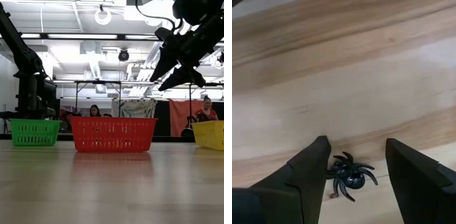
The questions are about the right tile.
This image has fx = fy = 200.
[request] To line the tool tip up with the small glossy black spider @ [348, 174], do you move up or down in the image?
(a) up
(b) down
[reply] b
[request] Measure the sideways offset of the small glossy black spider @ [348, 174] from the jaws. [metres]
[reply] left: 0.006 m
